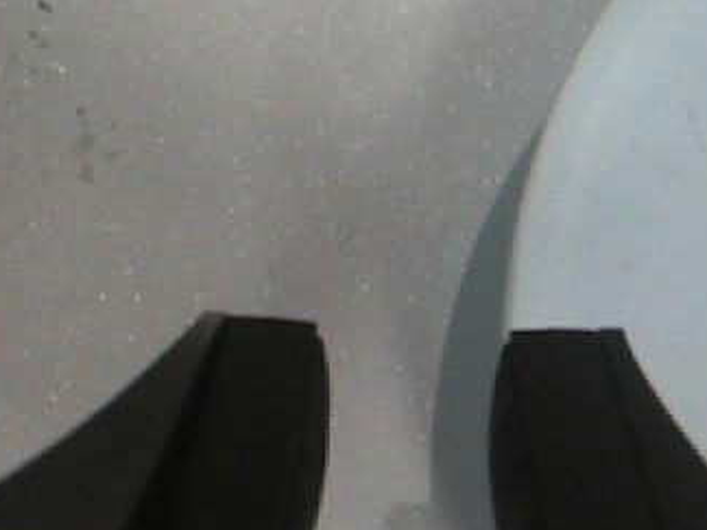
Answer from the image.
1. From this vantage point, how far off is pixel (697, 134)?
16.7 centimetres.
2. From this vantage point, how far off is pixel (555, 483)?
8.8 centimetres.
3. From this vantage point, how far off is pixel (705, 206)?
16.7 centimetres.
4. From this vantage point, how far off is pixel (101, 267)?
16.2 centimetres.
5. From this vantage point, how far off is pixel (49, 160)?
16.2 centimetres.
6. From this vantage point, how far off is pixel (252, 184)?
16.5 centimetres.
